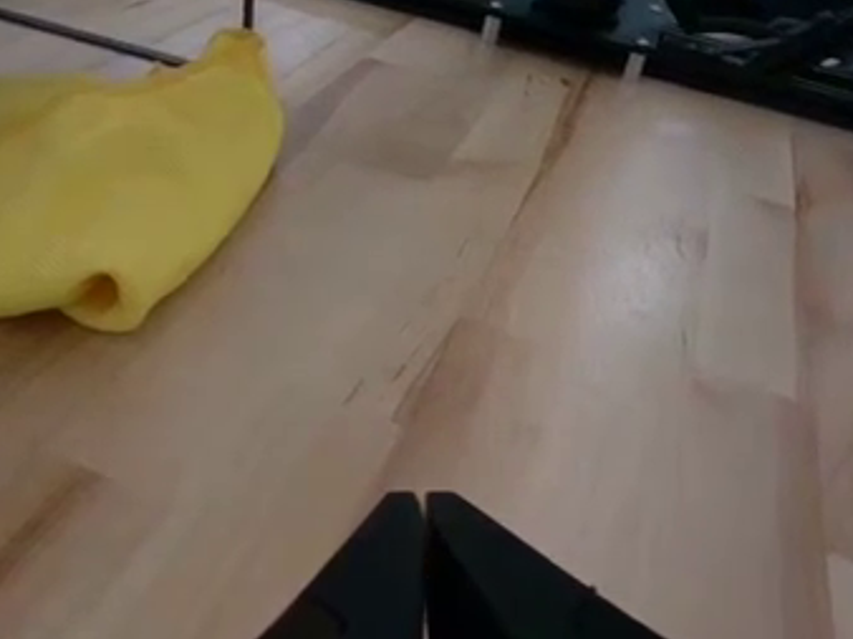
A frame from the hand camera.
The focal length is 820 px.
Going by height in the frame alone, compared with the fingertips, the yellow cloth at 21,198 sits higher.
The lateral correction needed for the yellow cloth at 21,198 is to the left.
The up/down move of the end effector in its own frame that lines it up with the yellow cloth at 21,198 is 2.2 cm up.
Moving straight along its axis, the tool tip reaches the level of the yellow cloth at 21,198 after 20.3 cm.
